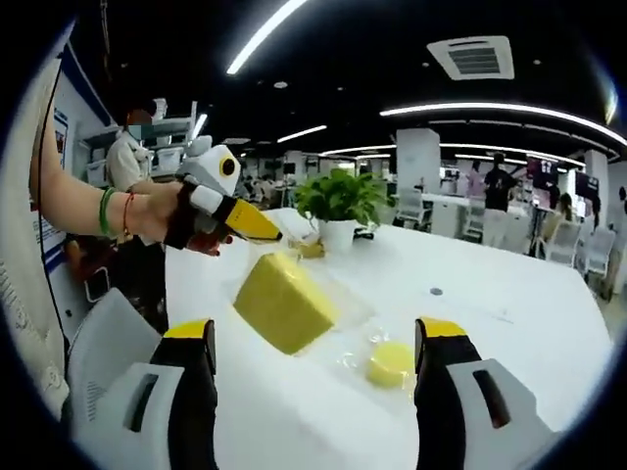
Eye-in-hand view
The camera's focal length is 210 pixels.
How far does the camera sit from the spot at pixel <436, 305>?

42.1 centimetres

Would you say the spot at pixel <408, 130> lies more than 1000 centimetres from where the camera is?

No

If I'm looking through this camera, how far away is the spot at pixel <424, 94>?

284.9 centimetres

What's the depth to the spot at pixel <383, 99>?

339.9 centimetres

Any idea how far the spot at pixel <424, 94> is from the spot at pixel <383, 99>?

87.6 centimetres

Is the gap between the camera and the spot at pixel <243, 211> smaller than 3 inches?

No

